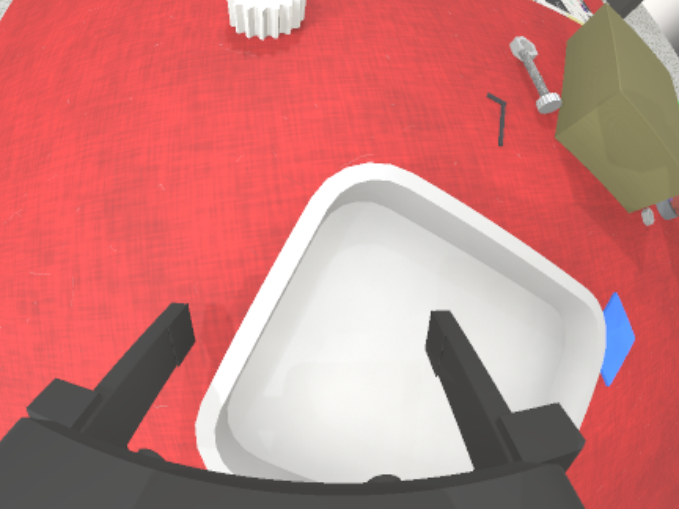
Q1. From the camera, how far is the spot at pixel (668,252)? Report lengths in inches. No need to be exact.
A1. about 8 inches

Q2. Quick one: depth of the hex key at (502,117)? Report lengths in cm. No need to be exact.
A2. about 17 centimeters

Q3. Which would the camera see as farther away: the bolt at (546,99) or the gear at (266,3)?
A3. the bolt

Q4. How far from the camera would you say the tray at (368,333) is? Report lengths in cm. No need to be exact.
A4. about 14 centimeters

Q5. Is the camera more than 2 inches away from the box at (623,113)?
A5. yes

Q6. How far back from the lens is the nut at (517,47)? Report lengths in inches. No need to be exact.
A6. about 7 inches

